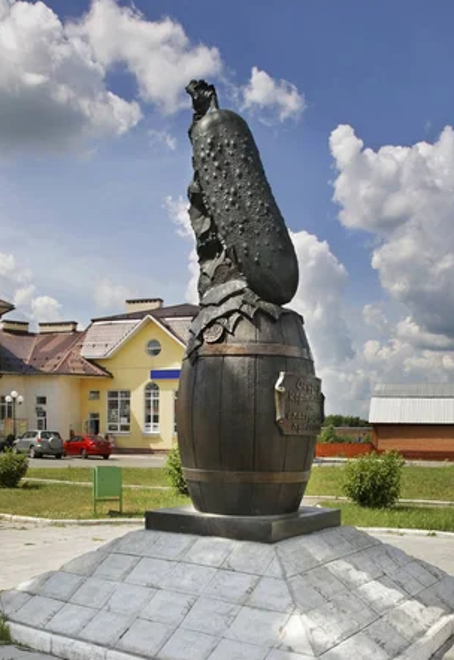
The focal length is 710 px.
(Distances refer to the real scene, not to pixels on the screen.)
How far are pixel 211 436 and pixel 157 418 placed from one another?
36028mm

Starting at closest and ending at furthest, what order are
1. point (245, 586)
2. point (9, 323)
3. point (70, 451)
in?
1. point (245, 586)
2. point (70, 451)
3. point (9, 323)

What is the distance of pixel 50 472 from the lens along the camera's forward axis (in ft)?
80.8

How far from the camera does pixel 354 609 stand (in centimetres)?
531

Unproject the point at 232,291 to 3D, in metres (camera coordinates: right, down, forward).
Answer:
(0.05, -0.35, 6.57)

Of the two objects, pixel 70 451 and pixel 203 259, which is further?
pixel 70 451

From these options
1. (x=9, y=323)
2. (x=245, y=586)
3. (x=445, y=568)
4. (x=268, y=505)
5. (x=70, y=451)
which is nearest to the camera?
(x=245, y=586)

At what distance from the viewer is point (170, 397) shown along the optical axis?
40.9m

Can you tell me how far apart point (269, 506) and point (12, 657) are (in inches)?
94.7

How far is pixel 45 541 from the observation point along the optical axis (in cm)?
1166

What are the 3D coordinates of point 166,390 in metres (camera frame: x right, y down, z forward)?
(-3.49, 3.50, 41.23)

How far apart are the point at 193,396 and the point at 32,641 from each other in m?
2.40

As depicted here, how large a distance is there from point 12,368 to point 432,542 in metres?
37.6

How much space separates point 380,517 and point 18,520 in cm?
719

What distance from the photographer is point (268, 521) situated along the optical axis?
5897mm

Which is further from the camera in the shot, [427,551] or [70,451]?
[70,451]

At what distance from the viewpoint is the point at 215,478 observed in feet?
20.4

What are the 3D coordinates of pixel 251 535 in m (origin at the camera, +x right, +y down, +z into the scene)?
(0.20, 1.71, 5.85)

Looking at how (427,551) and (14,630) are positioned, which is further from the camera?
(427,551)

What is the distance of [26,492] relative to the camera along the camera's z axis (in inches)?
730

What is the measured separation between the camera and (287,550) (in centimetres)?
565

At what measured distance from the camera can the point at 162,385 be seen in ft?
136

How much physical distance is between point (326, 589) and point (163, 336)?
36245 mm
